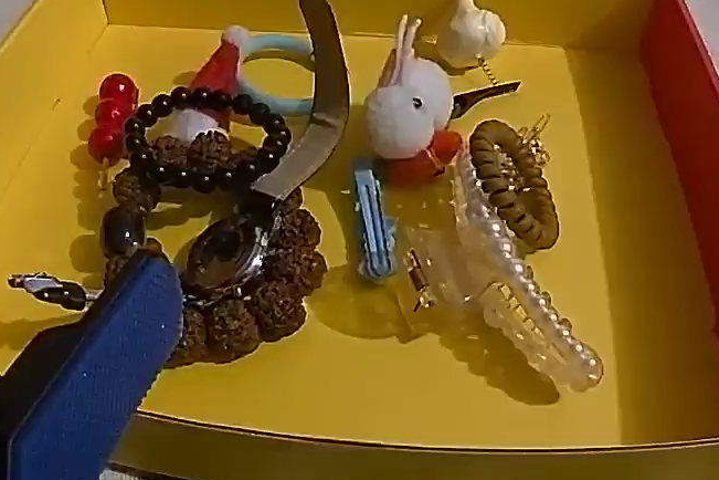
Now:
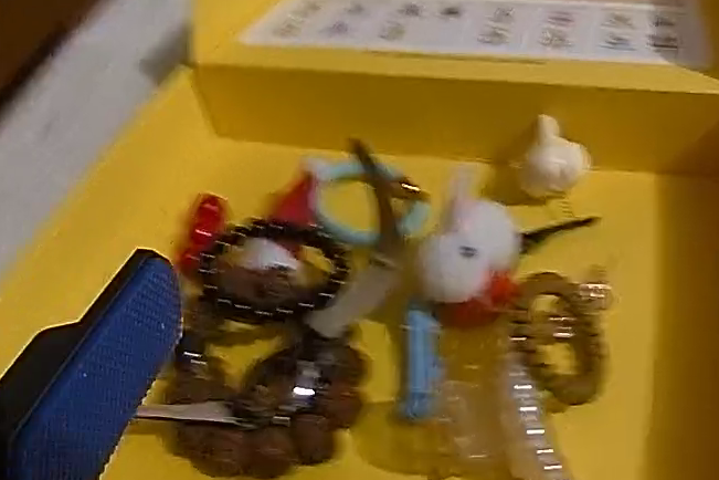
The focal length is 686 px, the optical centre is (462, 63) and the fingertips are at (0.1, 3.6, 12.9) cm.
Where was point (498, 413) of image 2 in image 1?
[466, 262]
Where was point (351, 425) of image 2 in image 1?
[311, 291]
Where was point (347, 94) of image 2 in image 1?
out of view
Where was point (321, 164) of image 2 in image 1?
[242, 33]
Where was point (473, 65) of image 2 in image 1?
out of view
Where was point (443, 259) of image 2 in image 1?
[395, 110]
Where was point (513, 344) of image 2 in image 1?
[478, 189]
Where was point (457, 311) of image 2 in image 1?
[403, 168]
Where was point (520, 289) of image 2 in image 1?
[467, 141]
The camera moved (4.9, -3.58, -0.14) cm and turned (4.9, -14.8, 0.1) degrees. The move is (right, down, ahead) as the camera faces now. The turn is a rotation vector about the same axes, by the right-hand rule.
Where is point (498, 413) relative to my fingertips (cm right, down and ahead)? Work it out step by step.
In image 1: (466, 262)
Lens distortion: significant, but it mostly cancels in the depth
Without the rotation = (466, 262) rotated by (-4.9, 14.8, -0.1) degrees = (651, 336)
Shift in x = 651 − 498 = 153 px
Pixels from centre = 651 − 462 = 189 px
Depth = (focal length × move right − pixels from centre × move ahead) / shift = (686 × 4.9 − 189 × (-0.14)) / 153 = (3361.4 − (-26.46)) / 153 = 3387.86 / 153 = 22.1 cm
Right of the camera ≈ 1.3 cm
Down from the camera ≈ 12.3 cm
From the fingertips = (right, down, depth) − fingertips = (1.3, 12.3, 22.1) − (0.1, 3.6, 12.9) = (1.2, 8.7, 9.2) cm
Would closing now pinch that exact spot? no
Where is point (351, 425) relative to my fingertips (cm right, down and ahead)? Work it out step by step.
In image 1: (311, 291)
Lens distortion: significant, but it mostly cancels in the depth
Without the rotation = (311, 291) rotated by (-4.9, 14.8, -0.1) degrees = (489, 352)
Shift in x = 489 − 351 = 138 px
Pixels from centre = 489 − 462 = 27 px
Depth = (focal length × move right − pixels from centre × move ahead) / shift = (686 × 4.9 − 27 × (-0.14)) / 138 = (3361.4 − (-3.78)) / 138 = 3365.18 / 138 = 24.4 cm
Right of the camera ≈ -4.4 cm
Down from the camera ≈ 14.4 cm
From the fingertips = (right, down, depth) − fingertips = (-4.4, 14.4, 24.4) − (0.1, 3.6, 12.9) = (-4.5, 10.8, 11.5) cm
Would closing now pinch that exact spot? no
